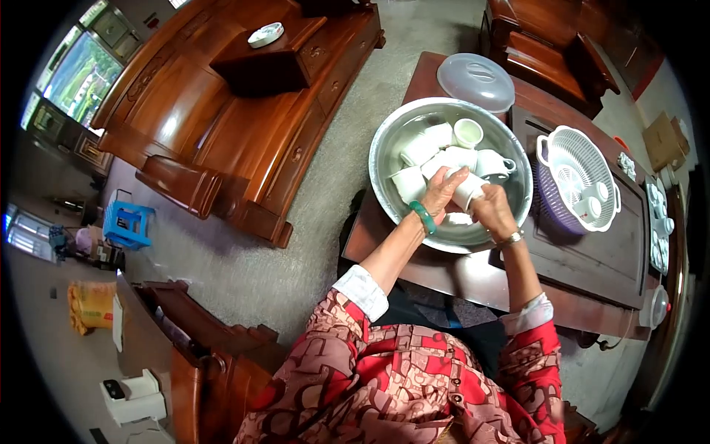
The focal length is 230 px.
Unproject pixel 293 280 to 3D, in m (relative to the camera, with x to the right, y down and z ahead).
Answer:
(-0.304, 0.283, 1.052)

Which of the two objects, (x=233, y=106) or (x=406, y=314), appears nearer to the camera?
(x=406, y=314)

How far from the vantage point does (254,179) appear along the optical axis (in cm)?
81.4

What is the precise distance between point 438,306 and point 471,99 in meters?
0.766

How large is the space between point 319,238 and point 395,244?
778 mm

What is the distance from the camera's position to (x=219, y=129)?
97.4 centimetres

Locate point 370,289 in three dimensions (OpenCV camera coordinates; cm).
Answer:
(2.1, 9.6, 31.1)

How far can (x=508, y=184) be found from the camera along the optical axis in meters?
0.415

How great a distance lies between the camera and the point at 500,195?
0.303m

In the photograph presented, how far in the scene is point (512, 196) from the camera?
403 millimetres

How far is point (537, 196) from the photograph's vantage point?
17.06 inches

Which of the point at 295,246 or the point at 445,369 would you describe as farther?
the point at 295,246

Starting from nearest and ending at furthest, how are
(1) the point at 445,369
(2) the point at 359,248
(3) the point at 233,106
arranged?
(1) the point at 445,369
(2) the point at 359,248
(3) the point at 233,106

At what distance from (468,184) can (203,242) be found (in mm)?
1430

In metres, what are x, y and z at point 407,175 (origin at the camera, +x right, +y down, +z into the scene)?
(0.107, -0.098, 0.465)

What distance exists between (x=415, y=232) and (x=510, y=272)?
170 millimetres

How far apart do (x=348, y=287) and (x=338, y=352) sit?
4.04 inches

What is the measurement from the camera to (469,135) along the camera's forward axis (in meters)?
0.446

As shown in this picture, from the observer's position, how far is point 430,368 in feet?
0.756

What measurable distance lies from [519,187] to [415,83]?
1.390 ft

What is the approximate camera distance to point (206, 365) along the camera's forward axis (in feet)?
1.673

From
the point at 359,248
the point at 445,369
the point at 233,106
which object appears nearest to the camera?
the point at 445,369

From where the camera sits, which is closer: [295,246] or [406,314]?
[406,314]
